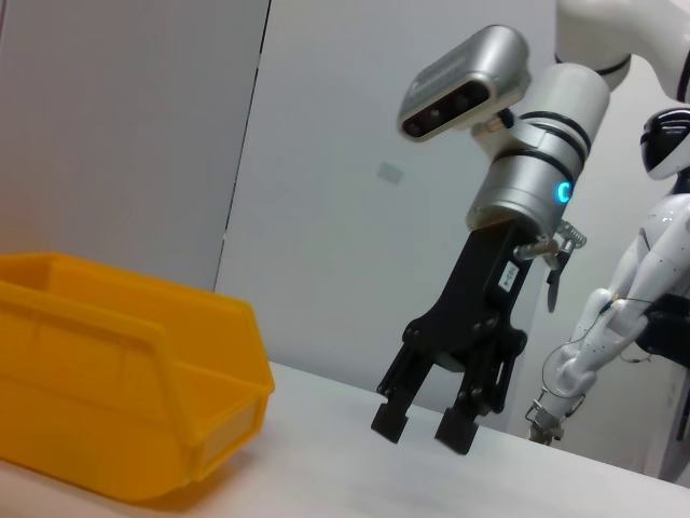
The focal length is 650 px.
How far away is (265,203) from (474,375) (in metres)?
0.47

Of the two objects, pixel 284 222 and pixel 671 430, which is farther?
pixel 671 430

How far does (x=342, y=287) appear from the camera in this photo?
0.83 metres

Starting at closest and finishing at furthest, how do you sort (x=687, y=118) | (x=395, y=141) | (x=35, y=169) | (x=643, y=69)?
(x=35, y=169) < (x=395, y=141) < (x=687, y=118) < (x=643, y=69)

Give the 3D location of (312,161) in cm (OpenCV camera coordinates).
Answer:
(-3.2, -12.7, 83.0)

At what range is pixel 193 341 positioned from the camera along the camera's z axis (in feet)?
1.73

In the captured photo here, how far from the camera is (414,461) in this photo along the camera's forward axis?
0.60 meters

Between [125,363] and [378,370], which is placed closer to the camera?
[125,363]

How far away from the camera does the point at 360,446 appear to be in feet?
1.99

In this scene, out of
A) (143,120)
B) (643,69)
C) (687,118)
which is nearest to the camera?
(143,120)

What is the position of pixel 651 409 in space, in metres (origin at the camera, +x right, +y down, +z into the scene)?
(1.080, 0.509, 2.281)

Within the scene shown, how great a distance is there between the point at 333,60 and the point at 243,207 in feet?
0.71

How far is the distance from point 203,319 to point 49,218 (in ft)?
0.52

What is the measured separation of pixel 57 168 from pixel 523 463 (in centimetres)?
51.0

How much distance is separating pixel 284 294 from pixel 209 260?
0.10 m

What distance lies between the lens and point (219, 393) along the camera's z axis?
518 mm

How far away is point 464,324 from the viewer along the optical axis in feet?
1.48

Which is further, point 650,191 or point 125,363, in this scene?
point 650,191

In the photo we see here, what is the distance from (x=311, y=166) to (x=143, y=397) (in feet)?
1.58

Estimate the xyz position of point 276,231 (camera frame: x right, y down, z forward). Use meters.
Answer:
(-0.079, -0.039, 0.846)

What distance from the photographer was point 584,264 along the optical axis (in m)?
2.36

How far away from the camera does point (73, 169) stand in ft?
1.85

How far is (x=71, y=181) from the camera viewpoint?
56.4 cm
